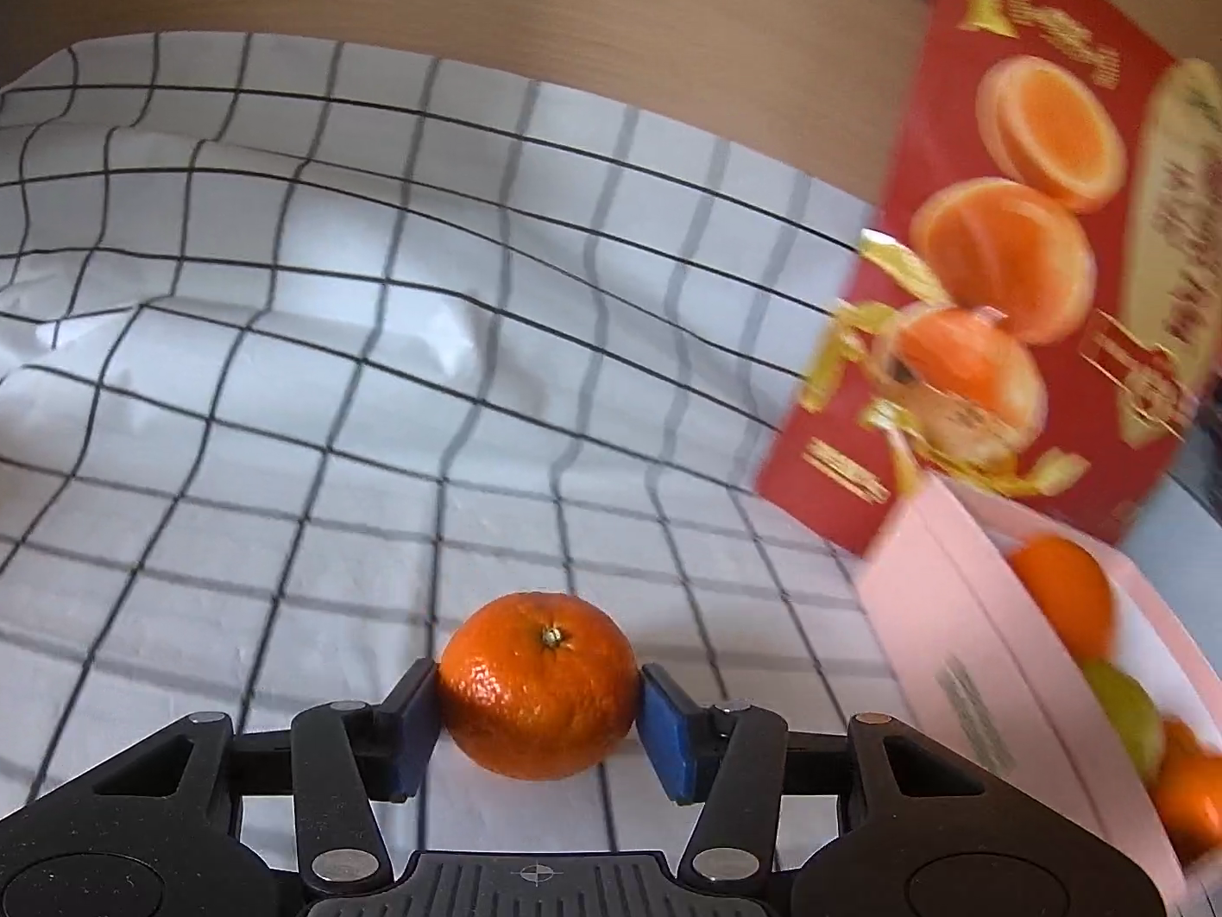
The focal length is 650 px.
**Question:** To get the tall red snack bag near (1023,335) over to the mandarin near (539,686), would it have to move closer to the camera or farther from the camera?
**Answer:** closer

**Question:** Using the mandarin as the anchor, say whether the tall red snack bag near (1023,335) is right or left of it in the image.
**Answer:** right

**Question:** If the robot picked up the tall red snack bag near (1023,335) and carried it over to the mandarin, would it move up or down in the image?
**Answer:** down

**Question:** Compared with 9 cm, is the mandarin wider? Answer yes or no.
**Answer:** no

